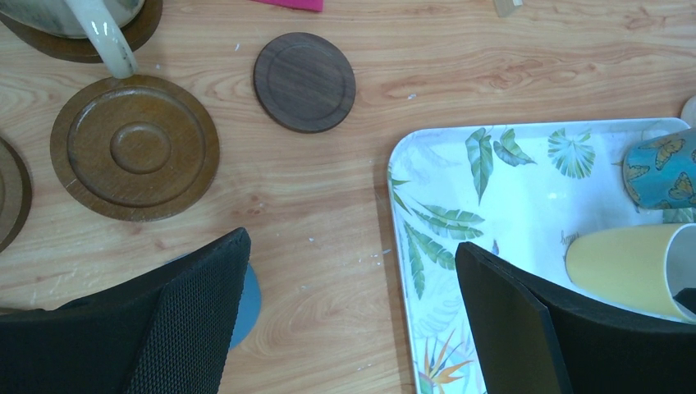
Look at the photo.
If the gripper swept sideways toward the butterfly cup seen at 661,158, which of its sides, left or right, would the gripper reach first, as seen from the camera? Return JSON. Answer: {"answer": "left"}
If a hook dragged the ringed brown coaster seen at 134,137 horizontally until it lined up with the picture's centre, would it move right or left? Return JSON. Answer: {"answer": "right"}
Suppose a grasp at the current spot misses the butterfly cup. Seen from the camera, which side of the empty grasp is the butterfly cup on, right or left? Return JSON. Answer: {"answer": "right"}
